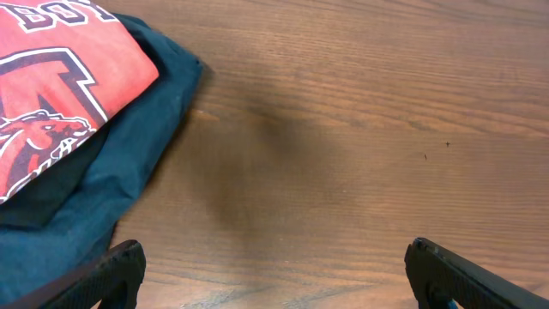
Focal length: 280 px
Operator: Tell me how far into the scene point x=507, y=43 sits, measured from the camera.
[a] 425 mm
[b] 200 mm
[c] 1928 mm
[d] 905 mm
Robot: a
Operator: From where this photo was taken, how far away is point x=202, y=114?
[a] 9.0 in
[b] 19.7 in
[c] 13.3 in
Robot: c
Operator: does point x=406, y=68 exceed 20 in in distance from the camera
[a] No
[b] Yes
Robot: a
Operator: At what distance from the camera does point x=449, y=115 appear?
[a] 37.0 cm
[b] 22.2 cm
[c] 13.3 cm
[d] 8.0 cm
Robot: a
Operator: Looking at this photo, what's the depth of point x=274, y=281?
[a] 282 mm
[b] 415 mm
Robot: a
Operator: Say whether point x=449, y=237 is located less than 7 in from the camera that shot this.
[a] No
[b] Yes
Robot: a
